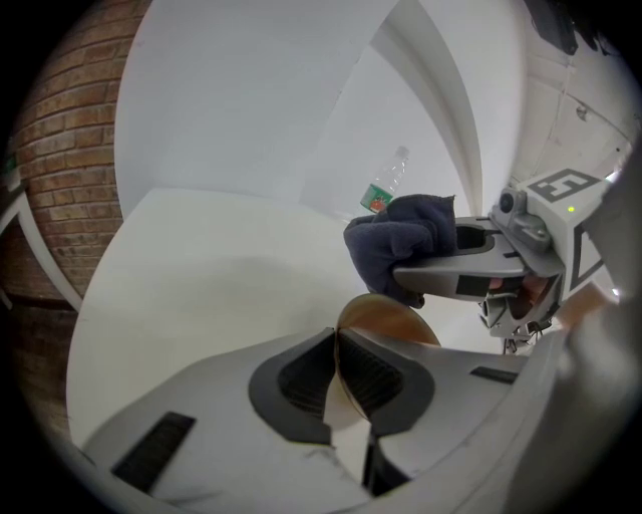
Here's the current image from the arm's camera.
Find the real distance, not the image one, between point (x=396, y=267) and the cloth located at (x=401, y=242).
Straight line: 2.6 centimeters.

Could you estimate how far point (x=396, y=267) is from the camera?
Its depth is about 11.7 centimeters.

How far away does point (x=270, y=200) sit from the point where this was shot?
32.6 centimeters.

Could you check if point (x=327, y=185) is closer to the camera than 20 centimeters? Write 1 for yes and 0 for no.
0

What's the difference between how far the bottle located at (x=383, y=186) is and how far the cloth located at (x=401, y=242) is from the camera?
The bottle located at (x=383, y=186) sits 22.3 centimeters further back.

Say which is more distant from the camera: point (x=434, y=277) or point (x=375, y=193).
Farther: point (x=375, y=193)

